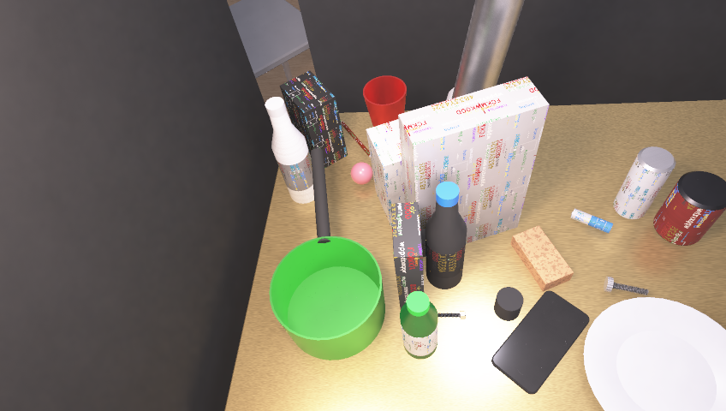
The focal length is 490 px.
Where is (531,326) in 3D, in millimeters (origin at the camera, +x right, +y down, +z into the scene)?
(256, 184, 745)

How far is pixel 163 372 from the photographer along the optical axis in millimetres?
664

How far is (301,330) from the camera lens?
78.9 cm

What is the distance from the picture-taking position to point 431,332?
26.29 inches

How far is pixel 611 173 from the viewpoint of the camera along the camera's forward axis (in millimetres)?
900

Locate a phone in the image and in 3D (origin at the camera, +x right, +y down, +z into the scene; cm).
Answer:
[539,342], at (26.4, 20.4, 73.0)

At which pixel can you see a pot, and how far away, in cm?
(328, 288), 82.7 cm

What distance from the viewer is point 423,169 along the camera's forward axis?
2.144 ft

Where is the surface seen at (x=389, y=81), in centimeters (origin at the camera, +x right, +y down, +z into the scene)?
(5.4, -24.6, 97.3)

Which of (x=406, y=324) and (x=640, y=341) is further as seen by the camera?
(x=640, y=341)

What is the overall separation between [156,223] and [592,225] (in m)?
0.689

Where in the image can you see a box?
[474,154]

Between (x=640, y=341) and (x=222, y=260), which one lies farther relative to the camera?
(x=222, y=260)

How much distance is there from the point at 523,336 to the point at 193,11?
2.325 feet

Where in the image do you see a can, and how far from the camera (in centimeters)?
(644, 181), 76.0 centimeters

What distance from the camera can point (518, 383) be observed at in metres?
0.700

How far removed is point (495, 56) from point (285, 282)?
18.79 inches

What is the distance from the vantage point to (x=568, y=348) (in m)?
0.721

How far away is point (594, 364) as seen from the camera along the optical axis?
2.286 feet

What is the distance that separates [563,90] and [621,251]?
70.6 centimetres

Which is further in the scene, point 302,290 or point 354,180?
point 354,180
